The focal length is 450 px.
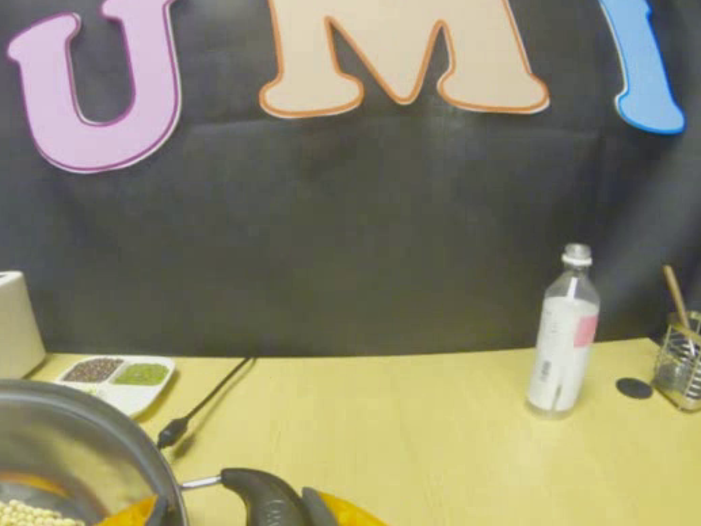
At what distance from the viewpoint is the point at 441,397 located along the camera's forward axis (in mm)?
482

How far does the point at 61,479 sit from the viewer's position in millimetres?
162

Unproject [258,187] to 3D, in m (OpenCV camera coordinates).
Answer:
(-0.110, -0.107, 0.521)

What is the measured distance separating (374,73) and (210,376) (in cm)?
47.6

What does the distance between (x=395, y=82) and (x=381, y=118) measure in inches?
2.19

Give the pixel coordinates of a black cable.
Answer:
[205,403]

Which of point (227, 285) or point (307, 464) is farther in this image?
point (227, 285)

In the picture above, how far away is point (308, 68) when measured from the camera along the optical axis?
18.65 inches

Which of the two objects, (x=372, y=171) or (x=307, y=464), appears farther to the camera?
(x=372, y=171)

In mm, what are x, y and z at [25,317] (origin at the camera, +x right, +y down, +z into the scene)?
(-440, 77, 468)

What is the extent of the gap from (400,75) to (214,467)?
52.2cm

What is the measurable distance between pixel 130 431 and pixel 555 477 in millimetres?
366

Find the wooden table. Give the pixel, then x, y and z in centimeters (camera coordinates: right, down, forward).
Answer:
(471,477), at (12.2, 20.8, 33.8)

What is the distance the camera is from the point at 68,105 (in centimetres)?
46.9

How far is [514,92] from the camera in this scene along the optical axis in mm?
487

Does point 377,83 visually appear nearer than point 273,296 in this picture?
Yes

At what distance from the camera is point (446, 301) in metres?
0.571

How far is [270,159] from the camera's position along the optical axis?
0.510 metres

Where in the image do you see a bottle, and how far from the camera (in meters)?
(563,335), 0.405 meters

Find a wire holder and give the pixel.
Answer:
[693,357]

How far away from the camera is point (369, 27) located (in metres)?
0.458
